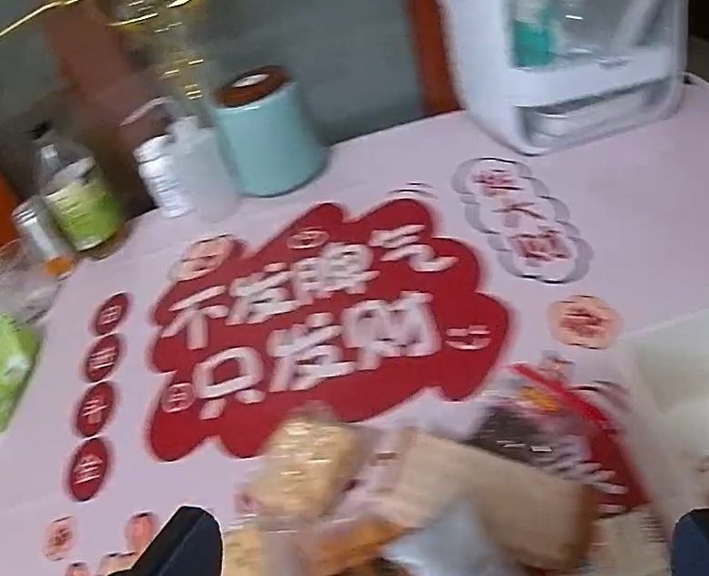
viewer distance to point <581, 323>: 41 centimeters
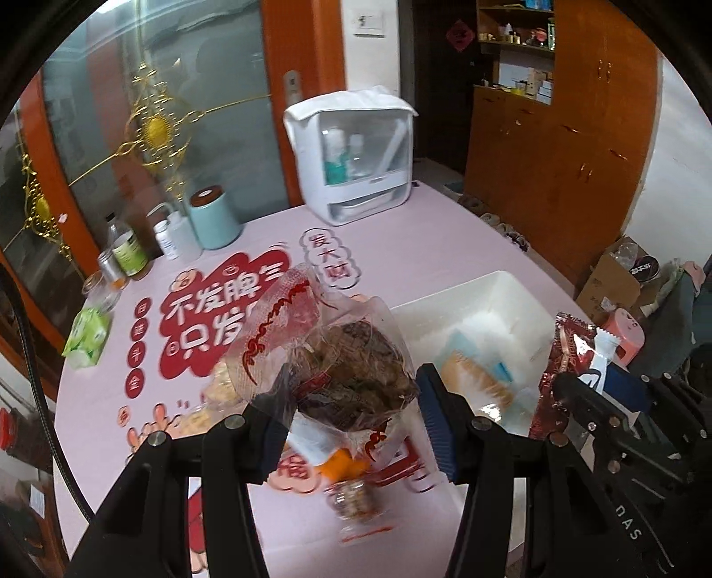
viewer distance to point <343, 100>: 45 centimeters
